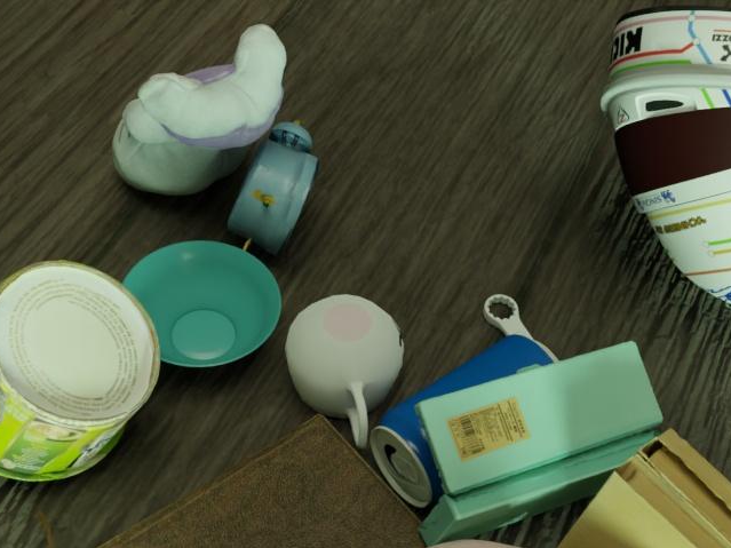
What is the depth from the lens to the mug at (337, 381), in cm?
80.2
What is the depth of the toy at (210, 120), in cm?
85.4
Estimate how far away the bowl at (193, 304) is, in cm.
82.4
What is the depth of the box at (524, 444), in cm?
75.5
